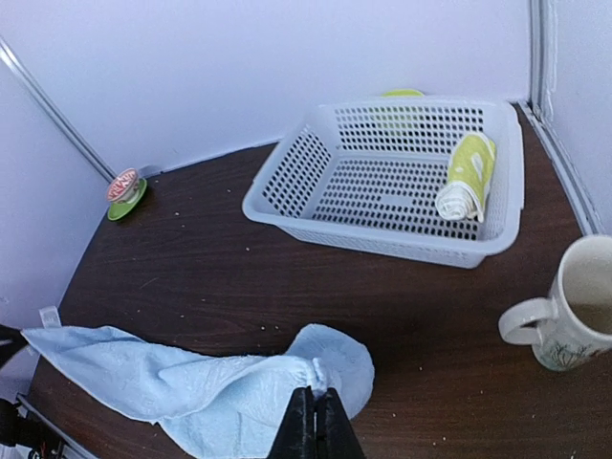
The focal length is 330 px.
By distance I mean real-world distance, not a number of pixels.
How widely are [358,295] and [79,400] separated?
567 millimetres

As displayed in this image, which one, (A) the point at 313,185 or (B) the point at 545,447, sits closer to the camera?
(B) the point at 545,447

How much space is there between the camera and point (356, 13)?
1.588 ft

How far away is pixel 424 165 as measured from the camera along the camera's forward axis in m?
0.504

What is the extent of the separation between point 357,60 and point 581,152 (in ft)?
1.452

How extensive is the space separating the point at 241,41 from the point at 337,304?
0.515 metres

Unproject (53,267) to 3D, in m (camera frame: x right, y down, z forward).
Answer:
(-0.724, 0.111, 0.706)

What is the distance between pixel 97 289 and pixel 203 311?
36.0cm

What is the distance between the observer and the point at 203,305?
1.625 ft

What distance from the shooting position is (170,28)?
21.11 inches

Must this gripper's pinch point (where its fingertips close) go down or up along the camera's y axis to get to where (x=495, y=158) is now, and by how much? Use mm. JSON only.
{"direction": "up", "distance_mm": 156}

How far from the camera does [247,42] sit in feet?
1.826

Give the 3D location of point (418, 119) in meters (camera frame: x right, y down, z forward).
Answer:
(0.169, -0.171, 0.473)

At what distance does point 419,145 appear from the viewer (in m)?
0.502

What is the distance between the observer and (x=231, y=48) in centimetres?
56.8

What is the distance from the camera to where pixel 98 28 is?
52.8 centimetres

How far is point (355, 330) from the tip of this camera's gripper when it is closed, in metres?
0.306

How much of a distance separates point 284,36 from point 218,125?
282 millimetres

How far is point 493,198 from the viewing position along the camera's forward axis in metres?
0.378

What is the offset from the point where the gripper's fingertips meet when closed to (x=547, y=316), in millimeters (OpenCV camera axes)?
(184, 15, 109)

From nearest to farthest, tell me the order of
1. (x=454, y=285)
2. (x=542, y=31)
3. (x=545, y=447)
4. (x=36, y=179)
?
1. (x=545, y=447)
2. (x=454, y=285)
3. (x=542, y=31)
4. (x=36, y=179)

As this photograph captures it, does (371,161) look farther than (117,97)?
No

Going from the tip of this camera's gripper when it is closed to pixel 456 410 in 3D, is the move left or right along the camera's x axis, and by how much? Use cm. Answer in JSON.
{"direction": "right", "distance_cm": 15.3}

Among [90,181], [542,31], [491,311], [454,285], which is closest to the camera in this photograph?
[491,311]

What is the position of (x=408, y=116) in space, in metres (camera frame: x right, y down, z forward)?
(0.157, -0.178, 0.482)

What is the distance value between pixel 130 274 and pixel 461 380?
0.639 meters

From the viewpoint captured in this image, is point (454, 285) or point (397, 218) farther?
point (397, 218)
